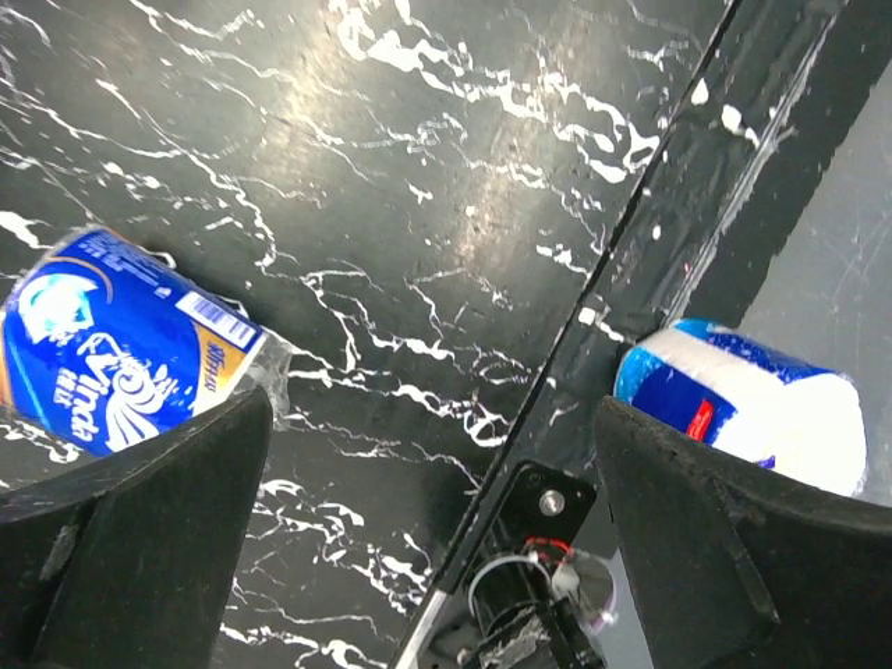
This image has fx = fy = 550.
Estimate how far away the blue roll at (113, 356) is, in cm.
26.7
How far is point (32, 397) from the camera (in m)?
0.252
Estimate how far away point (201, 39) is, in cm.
31.2
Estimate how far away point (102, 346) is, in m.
0.250
